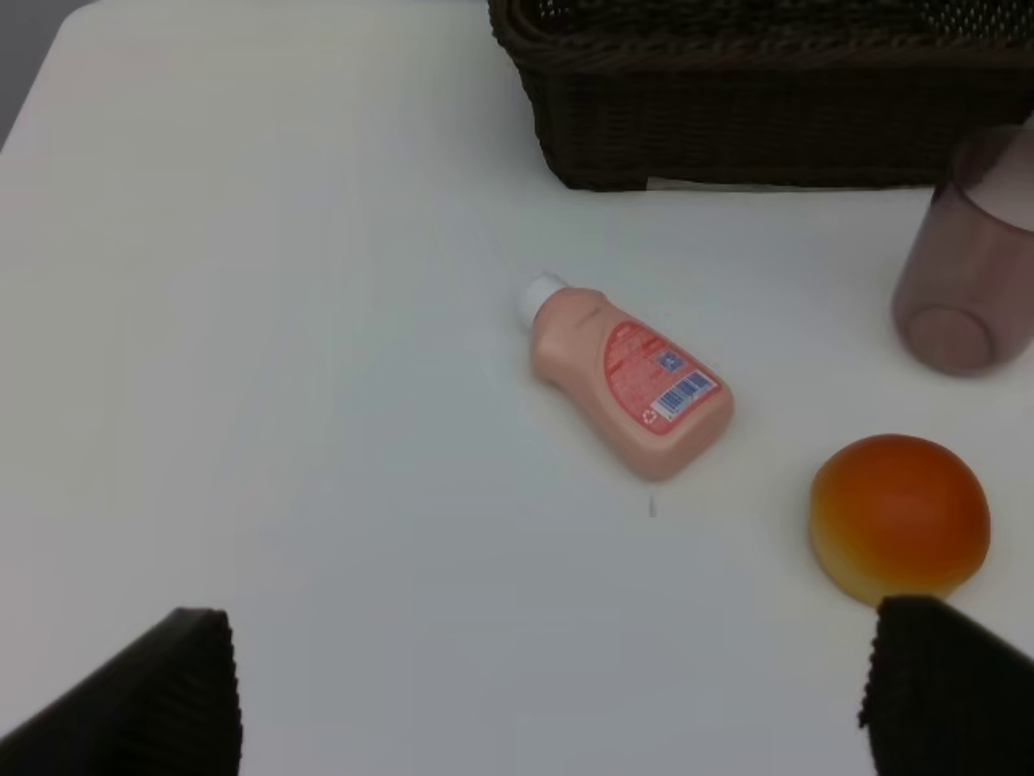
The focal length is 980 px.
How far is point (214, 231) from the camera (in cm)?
51.3
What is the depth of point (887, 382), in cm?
45.4
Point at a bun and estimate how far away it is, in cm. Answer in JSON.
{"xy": [899, 508], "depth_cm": 36.4}
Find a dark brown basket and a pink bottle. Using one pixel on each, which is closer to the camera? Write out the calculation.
Dark brown basket: at (781, 92), depth ≈ 46.6 cm
Pink bottle: at (658, 404), depth ≈ 40.6 cm
Depths: 40.6 < 46.6
Closer to the camera: pink bottle
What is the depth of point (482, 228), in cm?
51.5
